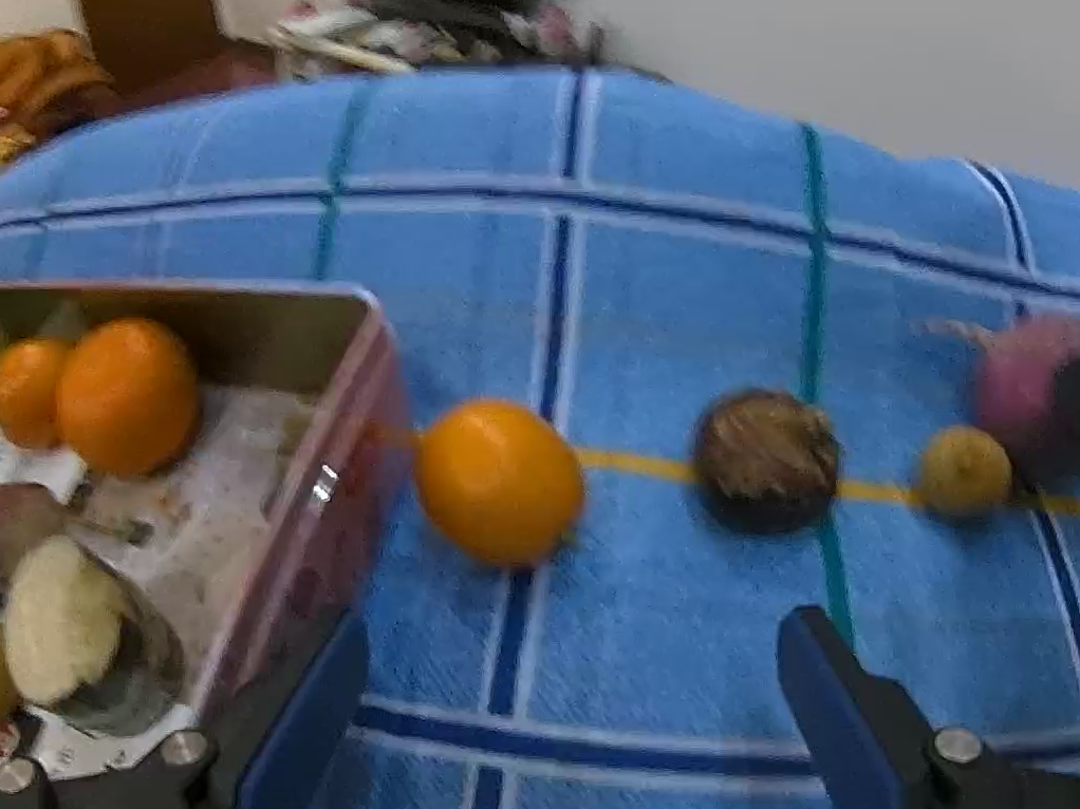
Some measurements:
Query: If you guide a person facing the camera toward the dark brown rough ball by clock directions, with 12 straight ahead, is it closer to 3 o'clock or 9 o'clock?
Result: 9 o'clock
Query: If the small yellowish fruit at pixel [967, 470] got shoved away from the dark brown rough ball, would it move to the right from the camera's view?
Result: yes
Query: Which side of the image, right or left, is farther from the small yellowish fruit at pixel [967, 470]?
Result: left
Query: Drag the open pink tin at pixel [336, 507] horizontally toward the nearest side edge of the frame. Which of its sides is at the front, right or left?
Result: left
